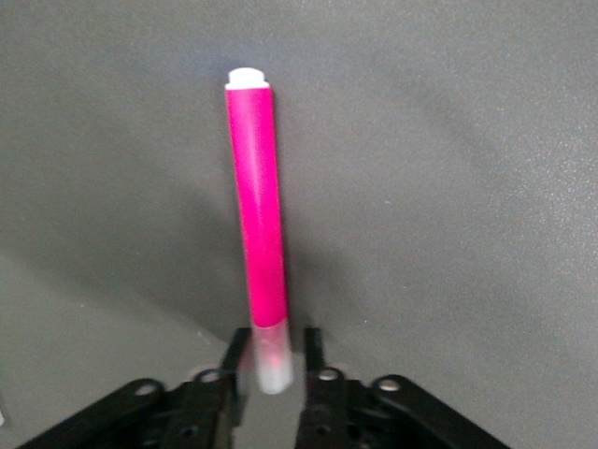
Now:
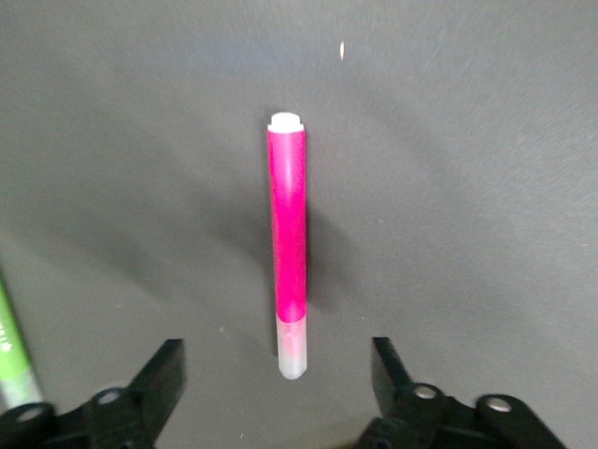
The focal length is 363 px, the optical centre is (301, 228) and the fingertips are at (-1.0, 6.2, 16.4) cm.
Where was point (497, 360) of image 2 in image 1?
[529, 374]
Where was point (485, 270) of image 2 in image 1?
[516, 263]
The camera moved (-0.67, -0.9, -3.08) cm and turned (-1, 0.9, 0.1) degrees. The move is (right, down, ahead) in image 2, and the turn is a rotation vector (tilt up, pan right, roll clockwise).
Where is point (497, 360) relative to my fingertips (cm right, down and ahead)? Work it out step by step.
In image 1: (529, 374)
Lens distortion: small
Corrected for the turn = (529, 374) rotated by (1, -0.9, -0.1) degrees = (520, 365)
Disparity in x = 520 - 497 = 23 px
Pixels from centre = 520 - 301 = 219 px
Depth = (focal length * move right - pixels from centre * move ahead) / disparity = (363 * (-0.67) - 219 * (-3.08)) / 23 = (-243.21 - (-674.52)) / 23 = 431.31 / 23 = 18.8 cm
Right of the camera = (x - centre x) * depth / focal length = (497 - 301) * 18.8 / 363 = 10.2 cm
Down from the camera = (y - centre y) * depth / focal length = (360 - 228) * 18.8 / 363 = 6.8 cm
From the fingertips = (right, down, depth) - fingertips = (10.2, 6.8, 18.8) - (-1.0, 6.2, 16.4) = (11.2, 0.6, 2.4) cm
Is that point where the fingertips would close? no
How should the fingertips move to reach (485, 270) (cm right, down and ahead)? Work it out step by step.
In image 1: (516, 263)
Lens distortion: small
Corrected for the turn = (516, 263) rotated by (1, -0.9, -0.1) degrees = (508, 256)
Disparity in x = 508 - 485 = 23 px
Pixels from centre = 508 - 301 = 207 px
Depth = (focal length * move right - pixels from centre * move ahead) / disparity = (363 * (-0.67) - 207 * (-3.08)) / 23 = (-243.21 - (-637.56)) / 23 = 394.35 / 23 = 17.1 cm
Right of the camera = (x - centre x) * depth / focal length = (485 - 301) * 17.1 / 363 = 8.7 cm
Down from the camera = (y - centre y) * depth / focal length = (270 - 228) * 17.1 / 363 = 2.0 cm
From the fingertips = (right, down, depth) - fingertips = (8.7, 2.0, 17.1) - (-1.0, 6.2, 16.4) = (9.7, -4.2, 0.7) cm
Is that point where the fingertips would close? no
